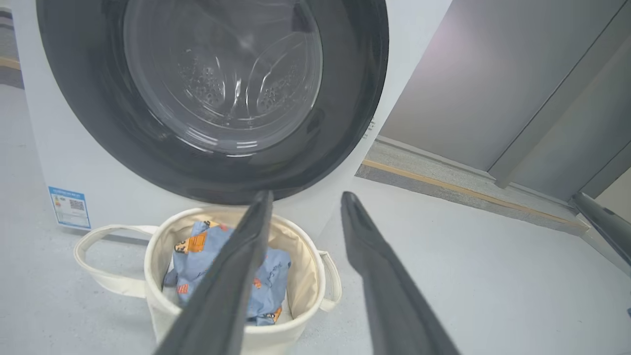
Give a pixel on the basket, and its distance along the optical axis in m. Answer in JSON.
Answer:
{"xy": [163, 306], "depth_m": 0.326}

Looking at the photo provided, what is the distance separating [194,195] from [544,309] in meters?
1.363

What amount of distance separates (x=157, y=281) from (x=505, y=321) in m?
1.073

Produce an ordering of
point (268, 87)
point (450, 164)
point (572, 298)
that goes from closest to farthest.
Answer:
1. point (268, 87)
2. point (572, 298)
3. point (450, 164)

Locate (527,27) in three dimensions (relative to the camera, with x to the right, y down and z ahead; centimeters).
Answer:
(111.0, -75.1, 119.6)

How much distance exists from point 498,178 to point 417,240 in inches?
43.49

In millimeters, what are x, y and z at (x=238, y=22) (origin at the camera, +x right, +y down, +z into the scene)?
(-117, -230, 368)

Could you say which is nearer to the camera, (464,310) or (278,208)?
(278,208)

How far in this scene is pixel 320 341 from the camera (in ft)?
1.860

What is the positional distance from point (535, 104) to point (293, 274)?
1835 millimetres

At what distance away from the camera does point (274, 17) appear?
0.354 meters

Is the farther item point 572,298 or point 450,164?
point 450,164

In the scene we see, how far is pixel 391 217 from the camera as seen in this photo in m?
1.093

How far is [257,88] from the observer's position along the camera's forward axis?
1.421 ft

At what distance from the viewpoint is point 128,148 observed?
0.399 metres

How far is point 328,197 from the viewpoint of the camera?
1.880 ft

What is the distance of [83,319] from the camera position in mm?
445

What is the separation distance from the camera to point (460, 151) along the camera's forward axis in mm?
1620
